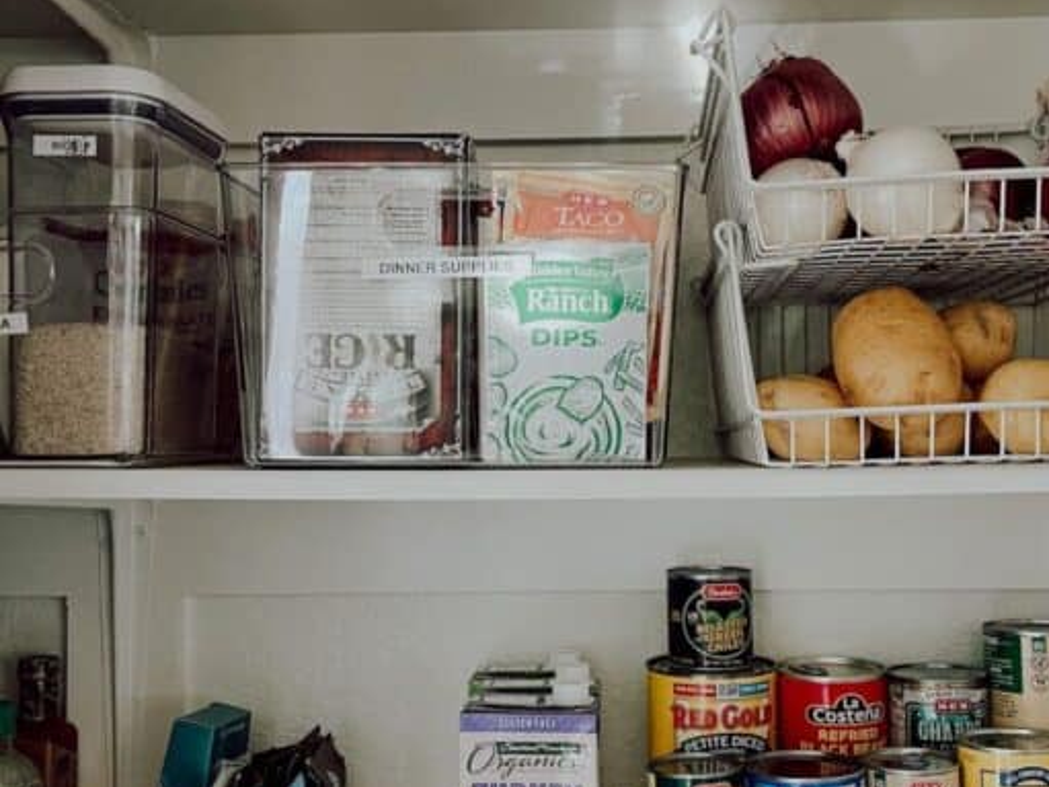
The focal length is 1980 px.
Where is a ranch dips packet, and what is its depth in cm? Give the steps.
Pixel: (565, 354)
Endpoints: (557, 463), (573, 243)
Size in the image = √((573 − 557)² + (463 − 243)²) = 221 px
Real size ≈ 12.9 cm
Distance = focal length × real size / size in the image = 1980 × 12.9 / 221 = 115.6 cm
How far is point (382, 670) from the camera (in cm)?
141.8
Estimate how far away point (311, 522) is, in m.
1.42
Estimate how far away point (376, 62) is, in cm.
142.8
